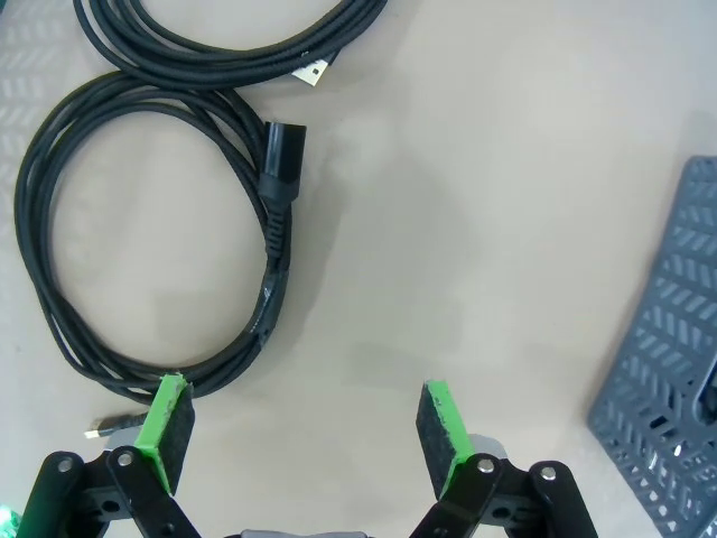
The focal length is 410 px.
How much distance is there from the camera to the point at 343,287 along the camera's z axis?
0.643 feet

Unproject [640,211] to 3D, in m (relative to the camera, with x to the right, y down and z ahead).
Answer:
(0.163, -0.039, 0.196)

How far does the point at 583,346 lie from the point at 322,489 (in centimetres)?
18.1

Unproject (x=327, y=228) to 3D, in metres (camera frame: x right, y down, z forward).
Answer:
(-0.014, -0.024, 0.188)

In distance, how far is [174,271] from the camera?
18.8cm

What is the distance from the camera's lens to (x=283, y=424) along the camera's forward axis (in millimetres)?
216

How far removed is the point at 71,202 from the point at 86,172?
0.75 inches

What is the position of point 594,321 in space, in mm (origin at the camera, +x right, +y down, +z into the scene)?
(138, 25, 212)

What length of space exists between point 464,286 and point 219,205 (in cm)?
12.5

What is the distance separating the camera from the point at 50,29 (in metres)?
0.144

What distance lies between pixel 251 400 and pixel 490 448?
14.8 centimetres

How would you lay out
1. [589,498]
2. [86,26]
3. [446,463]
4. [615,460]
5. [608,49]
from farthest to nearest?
[589,498]
[615,460]
[608,49]
[86,26]
[446,463]

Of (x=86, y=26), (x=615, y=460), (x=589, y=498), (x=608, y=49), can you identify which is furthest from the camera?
(x=589, y=498)

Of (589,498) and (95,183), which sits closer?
(95,183)

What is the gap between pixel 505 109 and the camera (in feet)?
0.580

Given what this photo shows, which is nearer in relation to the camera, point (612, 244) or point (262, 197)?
point (262, 197)

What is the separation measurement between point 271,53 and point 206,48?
34 mm

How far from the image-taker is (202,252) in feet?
0.611

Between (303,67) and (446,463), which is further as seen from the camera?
(303,67)

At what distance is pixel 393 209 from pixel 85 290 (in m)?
0.168

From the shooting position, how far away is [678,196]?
0.192m

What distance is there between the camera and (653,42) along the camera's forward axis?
0.167 metres

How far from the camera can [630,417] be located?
194 mm
